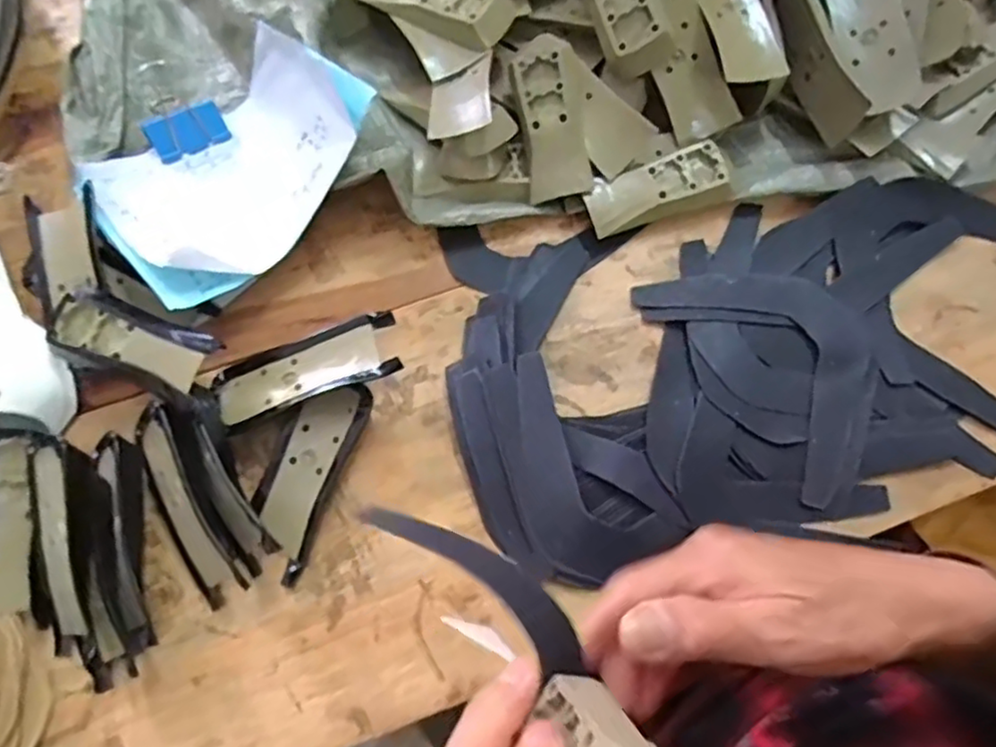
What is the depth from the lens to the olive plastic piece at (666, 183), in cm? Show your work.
Opposite edges: (590, 219), (726, 160)
Real span across the view ≈ 10.0 cm
Apparent span = √((726 − 590)² + (219 − 160)²) = 148 px
Focal length ≈ 660 px
Depth = focal length × real span ÷ apparent span = 660 × 10.0 ÷ 148 = 44.6 cm
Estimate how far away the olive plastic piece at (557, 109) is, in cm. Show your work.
Opposite edges: (540, 35), (565, 196)
Real span across the view ≈ 10.9 cm
Apparent span = √((565 − 540)² + (196 − 35)²) = 163 px
Depth = focal length × real span ÷ apparent span = 660 × 10.9 ÷ 163 = 44.1 cm
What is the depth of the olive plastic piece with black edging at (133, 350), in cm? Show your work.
Opposite edges: (53, 312), (197, 372)
Real span across the view ≈ 9.0 cm
Apparent span = √((197 − 53)² + (372 − 312)²) = 156 px
Depth = focal length × real span ÷ apparent span = 660 × 9.0 ÷ 156 = 38.1 cm
